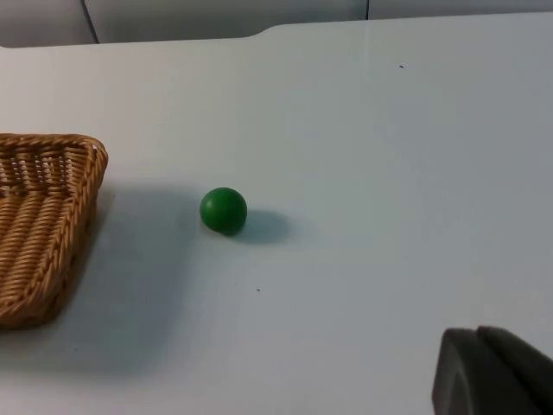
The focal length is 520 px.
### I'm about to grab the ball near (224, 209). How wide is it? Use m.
0.044 m

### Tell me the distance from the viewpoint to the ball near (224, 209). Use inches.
18.7 in

